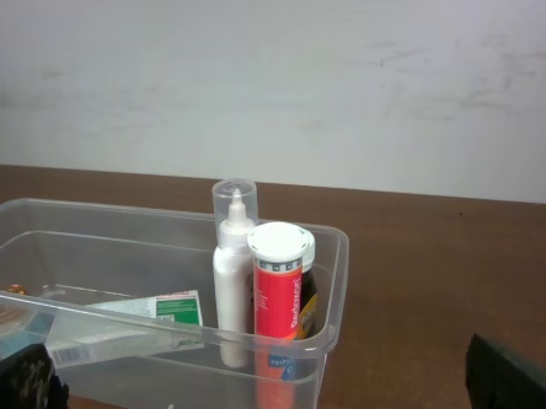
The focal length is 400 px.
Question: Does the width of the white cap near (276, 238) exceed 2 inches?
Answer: no

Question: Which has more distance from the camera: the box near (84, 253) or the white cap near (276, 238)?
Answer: box

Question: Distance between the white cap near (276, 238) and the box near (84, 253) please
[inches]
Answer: 9.7

